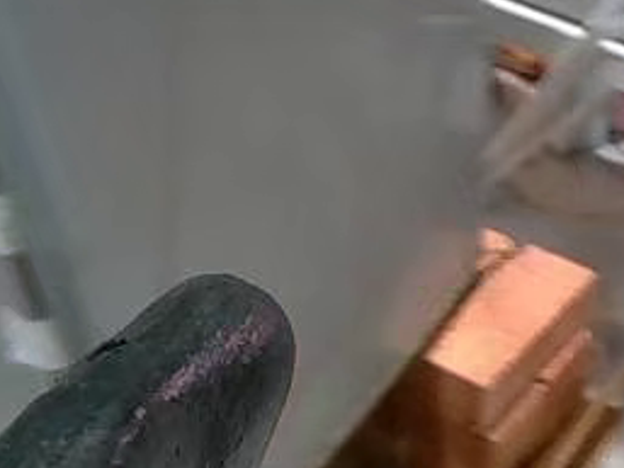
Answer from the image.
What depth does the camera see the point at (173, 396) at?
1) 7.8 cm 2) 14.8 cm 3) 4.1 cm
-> 1)
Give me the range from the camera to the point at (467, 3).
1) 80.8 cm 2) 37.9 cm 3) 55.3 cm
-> 1)
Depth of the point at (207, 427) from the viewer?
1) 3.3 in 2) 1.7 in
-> 1)
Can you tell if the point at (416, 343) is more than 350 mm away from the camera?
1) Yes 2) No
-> 1)
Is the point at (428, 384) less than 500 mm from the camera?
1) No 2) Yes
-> 1)
